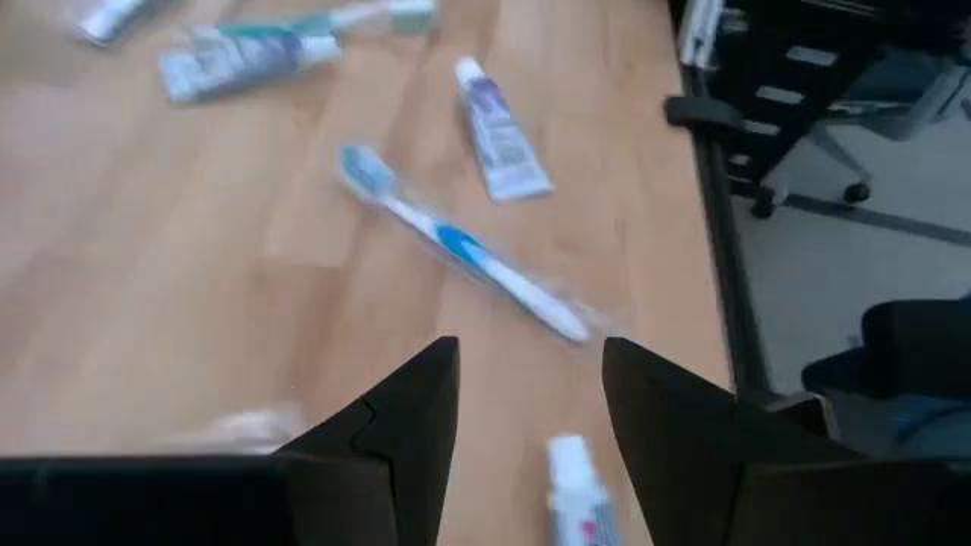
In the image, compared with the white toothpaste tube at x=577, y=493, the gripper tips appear higher.
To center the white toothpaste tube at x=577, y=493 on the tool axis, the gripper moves 2.3 centimetres to the right and 8.6 centimetres down.
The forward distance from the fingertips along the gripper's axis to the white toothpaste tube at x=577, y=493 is 5.1 centimetres.
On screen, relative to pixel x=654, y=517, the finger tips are higher.
